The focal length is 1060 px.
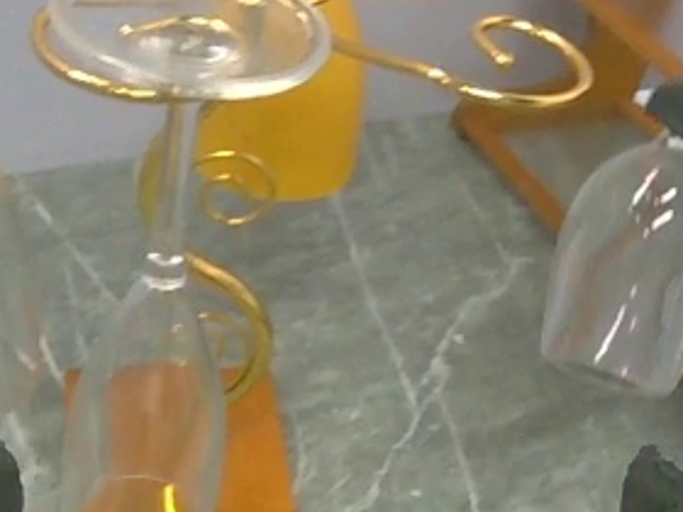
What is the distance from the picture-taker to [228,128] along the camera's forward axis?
49.0cm

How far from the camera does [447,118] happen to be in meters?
0.927

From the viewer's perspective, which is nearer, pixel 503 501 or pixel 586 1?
pixel 503 501

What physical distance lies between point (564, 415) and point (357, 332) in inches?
5.74

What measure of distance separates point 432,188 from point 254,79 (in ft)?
1.945

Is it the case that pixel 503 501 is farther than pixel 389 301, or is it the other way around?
pixel 389 301

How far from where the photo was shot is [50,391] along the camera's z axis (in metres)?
0.616

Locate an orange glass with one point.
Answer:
(303, 132)

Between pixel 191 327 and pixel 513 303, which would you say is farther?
pixel 513 303

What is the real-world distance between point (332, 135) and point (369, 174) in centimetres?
34.5

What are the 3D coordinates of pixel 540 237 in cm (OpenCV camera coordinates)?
(15.4, -1.3, 81.7)

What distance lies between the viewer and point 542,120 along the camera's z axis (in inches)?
36.35

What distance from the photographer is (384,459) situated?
619mm

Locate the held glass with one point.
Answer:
(645, 254)

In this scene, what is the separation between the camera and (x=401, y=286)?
744 millimetres

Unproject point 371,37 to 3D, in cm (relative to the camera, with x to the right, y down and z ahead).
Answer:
(2.5, -17.0, 84.0)

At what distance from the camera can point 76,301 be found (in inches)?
26.73

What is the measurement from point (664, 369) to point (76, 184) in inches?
19.06

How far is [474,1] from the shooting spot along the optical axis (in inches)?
34.12
